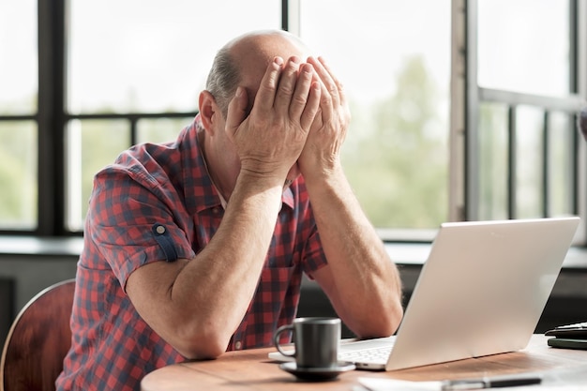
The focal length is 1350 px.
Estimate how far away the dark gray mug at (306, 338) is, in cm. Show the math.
Endpoints: (274, 339), (340, 339)
Actual span ≈ 8.6 cm
Span in pixels = 340 − 274 = 66 px
Distance = focal length × actual span ÷ span in pixels = 1350 × 8.6 ÷ 66 = 175.9 cm
